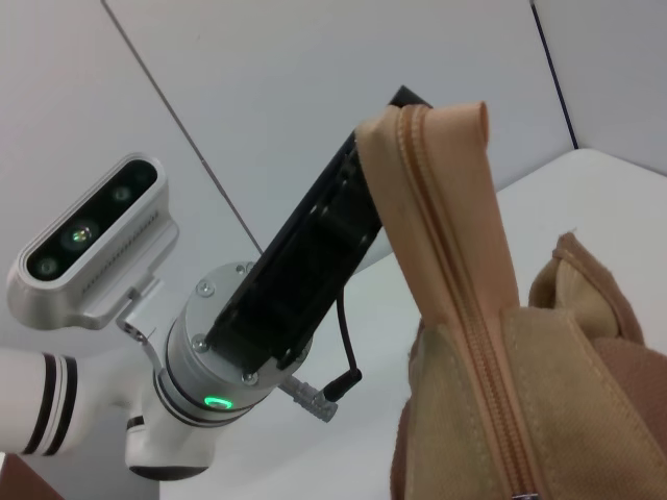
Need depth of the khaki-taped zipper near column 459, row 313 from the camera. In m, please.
~0.14 meters
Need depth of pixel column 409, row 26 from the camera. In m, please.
~0.69 meters
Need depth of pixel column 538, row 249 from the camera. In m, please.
~0.64 meters
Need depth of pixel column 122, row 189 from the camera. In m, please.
~0.26 meters
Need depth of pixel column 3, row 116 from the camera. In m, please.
~0.63 meters
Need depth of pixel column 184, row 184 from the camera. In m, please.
~0.69 meters
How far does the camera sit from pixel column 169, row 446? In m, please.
~0.32 meters
